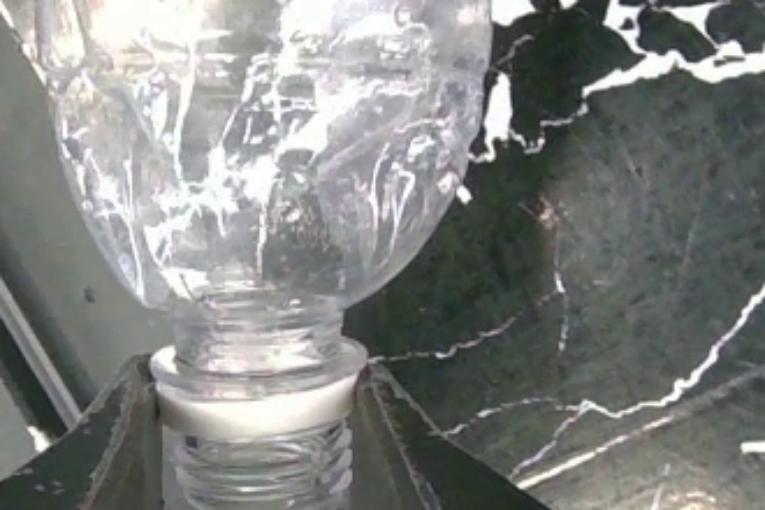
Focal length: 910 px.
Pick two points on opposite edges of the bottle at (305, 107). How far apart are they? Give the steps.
Physical size ~ 6.2 cm
Opposite edges: (52, 107), (481, 107)
Size in pixels = 481 - 52 = 429 px
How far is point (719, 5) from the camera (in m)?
0.166
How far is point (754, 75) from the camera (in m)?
0.167
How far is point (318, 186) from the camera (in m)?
0.122
